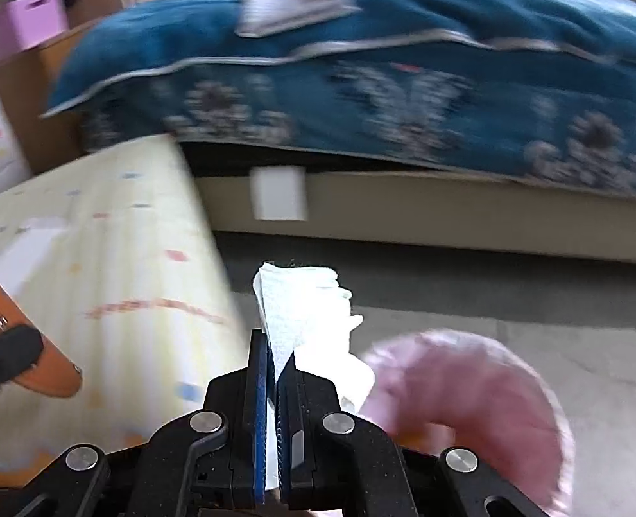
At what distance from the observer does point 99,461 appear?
0.060 meters

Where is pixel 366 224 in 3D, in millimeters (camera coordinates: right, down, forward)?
(88, -61, 709)

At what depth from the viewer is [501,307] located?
2.474 feet

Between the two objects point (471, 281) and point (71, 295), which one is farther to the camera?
point (471, 281)

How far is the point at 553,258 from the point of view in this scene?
2.715ft

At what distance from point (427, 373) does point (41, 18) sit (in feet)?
5.663

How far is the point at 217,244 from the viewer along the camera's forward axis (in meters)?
0.978

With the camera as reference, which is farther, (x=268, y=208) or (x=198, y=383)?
(x=268, y=208)

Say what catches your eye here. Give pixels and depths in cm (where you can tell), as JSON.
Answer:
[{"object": "white crumpled tissue", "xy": [304, 312]}, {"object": "pink round bin", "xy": [477, 408], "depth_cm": 42.7}]

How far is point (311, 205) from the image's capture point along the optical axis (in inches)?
27.46

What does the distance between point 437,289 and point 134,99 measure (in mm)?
694

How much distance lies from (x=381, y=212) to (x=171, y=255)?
426mm

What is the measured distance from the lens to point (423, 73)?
18.64 inches

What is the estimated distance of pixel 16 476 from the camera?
0.573 feet

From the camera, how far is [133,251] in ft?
1.087

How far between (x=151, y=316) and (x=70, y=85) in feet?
1.672

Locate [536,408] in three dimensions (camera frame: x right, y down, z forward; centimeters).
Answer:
(23.2, 15.5, 34.8)

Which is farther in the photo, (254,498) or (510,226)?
(510,226)
